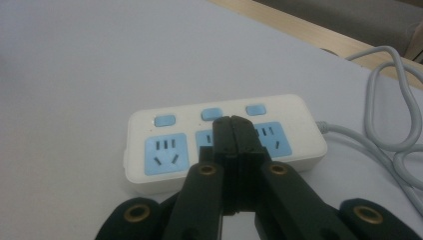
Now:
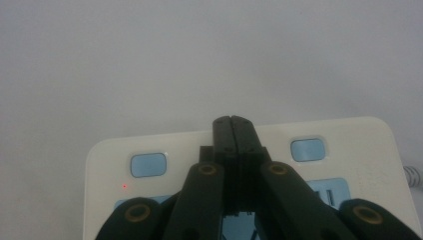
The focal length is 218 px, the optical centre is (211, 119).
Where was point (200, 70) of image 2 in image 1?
[193, 88]
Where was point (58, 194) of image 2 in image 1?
[102, 156]
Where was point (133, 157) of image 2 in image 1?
[155, 117]
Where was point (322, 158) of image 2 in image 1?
[265, 113]
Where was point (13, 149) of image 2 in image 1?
[75, 133]
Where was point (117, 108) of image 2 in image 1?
[142, 109]
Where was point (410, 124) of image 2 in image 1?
[325, 109]
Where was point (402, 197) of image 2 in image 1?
[313, 129]
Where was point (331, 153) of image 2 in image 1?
[270, 111]
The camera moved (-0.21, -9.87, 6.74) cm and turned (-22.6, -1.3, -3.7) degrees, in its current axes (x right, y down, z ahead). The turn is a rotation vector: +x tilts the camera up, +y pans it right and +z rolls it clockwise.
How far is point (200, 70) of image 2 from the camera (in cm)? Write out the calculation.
In image 1: (193, 88)
Lens distortion: small
Corrected for the turn = (193, 88) rotated by (22.6, 1.3, 3.7) degrees = (201, -11)
Disparity in y = -11 − 70 = -81 px
Pixels from centre = -11 − 119 = -130 px
Depth = (focal length × move down − pixels from centre × move ahead) ÷ disparity = (218 × (-9.87) − (-130) × 6.74) ÷ (-81) = (-2151.66 − (-876.2)) ÷ (-81) = -1275.46 ÷ (-81) = 15.7 cm
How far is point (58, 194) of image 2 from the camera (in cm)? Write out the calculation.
In image 1: (102, 156)
Lens distortion: small
Corrected for the turn = (102, 156) rotated by (22.6, 1.3, 3.7) degrees = (107, 62)
Disparity in y = 62 − 194 = -132 px
Pixels from centre = 62 − 119 = -57 px
Depth = (focal length × move down − pixels from centre × move ahead) ÷ disparity = (218 × (-9.87) − (-57) × 6.74) ÷ (-132) = (-2151.66 − (-384.18)) ÷ (-132) = -1767.48 ÷ (-132) = 13.4 cm
